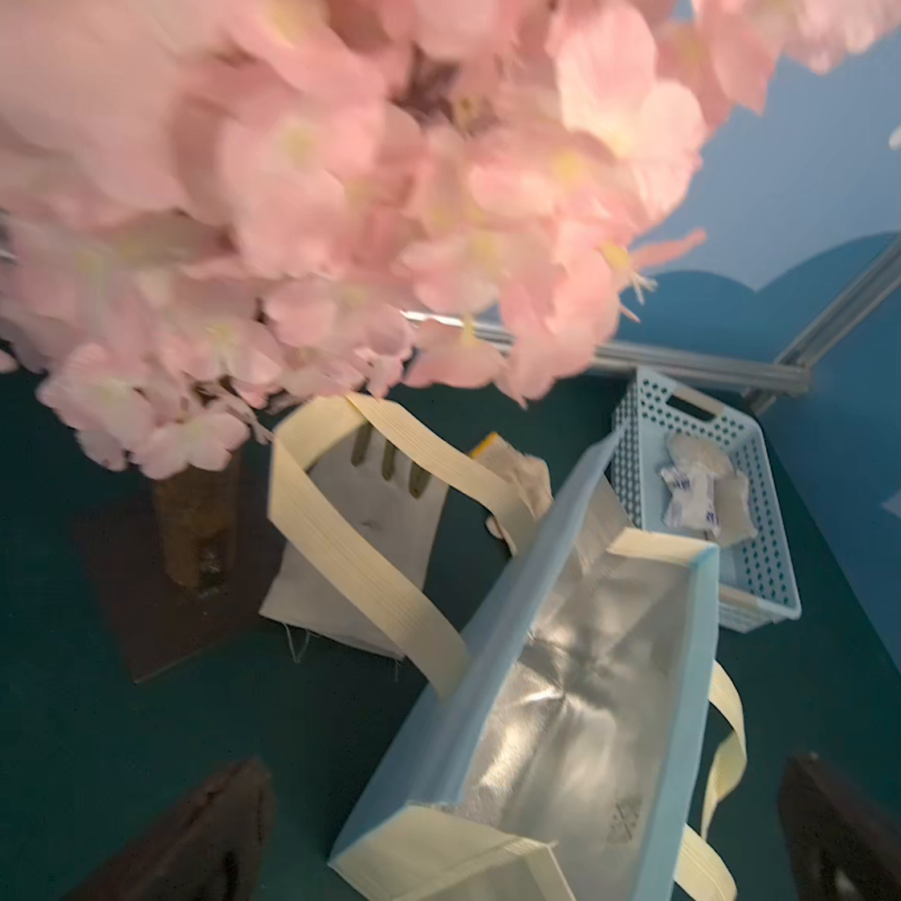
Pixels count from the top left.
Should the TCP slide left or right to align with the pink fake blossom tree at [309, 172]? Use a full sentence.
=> To reach the pink fake blossom tree at [309, 172], the hand has to go left.
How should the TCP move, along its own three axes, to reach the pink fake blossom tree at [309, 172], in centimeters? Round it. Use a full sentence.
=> The TCP reaches the pink fake blossom tree at [309, 172] after a tool-frame translation of 4 cm to the left, 9 cm up and 6 cm forward.
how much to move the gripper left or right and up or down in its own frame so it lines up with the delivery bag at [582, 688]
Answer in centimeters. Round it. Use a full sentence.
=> The sideways and vertical offset from the gripper's axis to the delivery bag at [582, 688] is 5 cm to the right and 28 cm down.
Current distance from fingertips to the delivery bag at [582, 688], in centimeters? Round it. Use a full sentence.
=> Distance from the claw tips to the delivery bag at [582, 688] is estimated at 39 cm.
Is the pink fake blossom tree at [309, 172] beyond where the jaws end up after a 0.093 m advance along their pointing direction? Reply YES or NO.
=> NO
